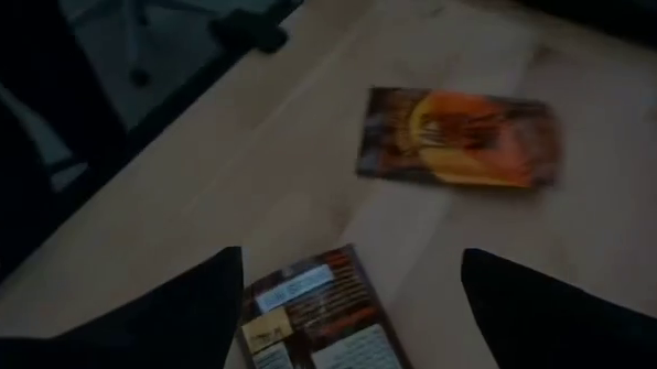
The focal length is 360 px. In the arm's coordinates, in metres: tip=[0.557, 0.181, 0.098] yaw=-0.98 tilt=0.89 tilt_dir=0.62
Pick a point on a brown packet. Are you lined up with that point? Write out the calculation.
Brown packet: pixel (322, 332)
Spot straight below the gripper: (350, 320)
Offset right in the image ≈ -0.014 m
Offset up in the image ≈ -0.006 m
Image right, in the arm's axes = (cos(yaw), sin(yaw)) = (cos(-0.98), sin(-0.98)) = (0.557, -0.830)
Image up, in the arm's axes = (-sin(yaw), cos(yaw)) = (0.830, 0.557)
Move = offset right × image right + offset up × image up = -0.014 × (0.557, -0.830) + (-0.006) × (0.830, 0.557) = (-0.013, 0.008) m
Target = tip + move = (0.557, 0.181) + (-0.013, 0.008) = (0.544, 0.189) m
Distance to move = √((-0.013)² + 0.008²) = 0.015 m
Lined up (within 0.02 m)? 0.015 < 0.02, so yes
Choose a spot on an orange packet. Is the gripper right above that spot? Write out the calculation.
Orange packet: pixel (460, 137)
Spot straight below the gripper: (350, 320)
Offset right in the image ≈ 0.077 m
Offset up in the image ≈ 0.117 m
Image right, in the arm's axes = (cos(yaw), sin(yaw)) = (cos(-0.98), sin(-0.98)) = (0.557, -0.830)
Image up, in the arm's axes = (-sin(yaw), cos(yaw)) = (0.830, 0.557)
Move = offset right × image right + offset up × image up = 0.077 × (0.557, -0.830) + 0.117 × (0.830, 0.557) = (0.140, 0.001) m
Target = tip + move = (0.557, 0.181) + (0.140, 0.001) = (0.697, 0.182) m
Distance to move = √(0.140² + 0.001²) = 0.140 m
Lined up (within 0.02 m)? 0.140 ≥ 0.02, so no
